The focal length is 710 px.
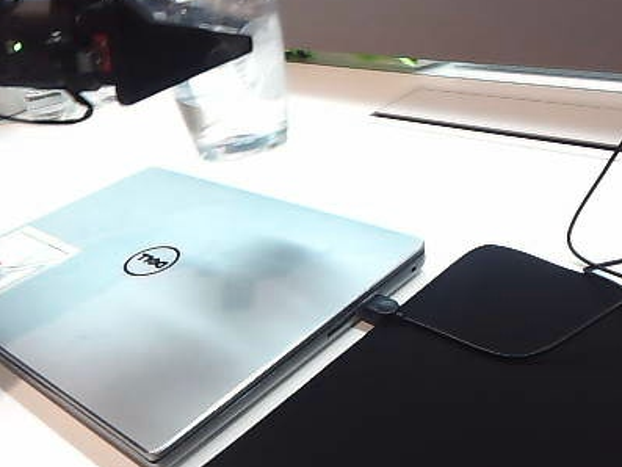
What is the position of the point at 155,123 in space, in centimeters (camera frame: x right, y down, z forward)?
(-18.5, -13.2, 86.1)

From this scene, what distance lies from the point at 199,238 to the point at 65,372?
0.151 meters

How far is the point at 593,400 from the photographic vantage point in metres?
0.338

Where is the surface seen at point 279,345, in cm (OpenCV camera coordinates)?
(-1.7, 6.2, 39.5)

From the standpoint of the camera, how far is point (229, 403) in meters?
0.364

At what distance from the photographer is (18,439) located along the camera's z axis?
15.33 inches

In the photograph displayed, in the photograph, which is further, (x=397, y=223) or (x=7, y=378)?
(x=397, y=223)

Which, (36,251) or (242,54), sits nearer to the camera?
(242,54)

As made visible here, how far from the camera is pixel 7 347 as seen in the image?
0.436m

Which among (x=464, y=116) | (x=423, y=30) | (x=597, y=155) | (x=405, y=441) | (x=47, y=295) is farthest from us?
(x=423, y=30)

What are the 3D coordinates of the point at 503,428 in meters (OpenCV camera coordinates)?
(0.091, 0.092, 0.331)

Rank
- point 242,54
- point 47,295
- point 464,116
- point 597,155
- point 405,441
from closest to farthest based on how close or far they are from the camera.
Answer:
1. point 405,441
2. point 242,54
3. point 47,295
4. point 597,155
5. point 464,116

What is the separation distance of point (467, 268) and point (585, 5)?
0.366 metres

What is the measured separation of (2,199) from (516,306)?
1.739 ft

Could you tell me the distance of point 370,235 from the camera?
488 mm

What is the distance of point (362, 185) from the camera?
61.2cm

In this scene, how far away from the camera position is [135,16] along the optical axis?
1.330 feet

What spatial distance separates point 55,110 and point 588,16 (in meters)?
0.678

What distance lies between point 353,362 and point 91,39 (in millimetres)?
231

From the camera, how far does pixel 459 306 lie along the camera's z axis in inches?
16.63

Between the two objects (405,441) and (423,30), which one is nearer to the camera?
(405,441)

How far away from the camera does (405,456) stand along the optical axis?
1.069 ft

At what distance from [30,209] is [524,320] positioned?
1.596ft
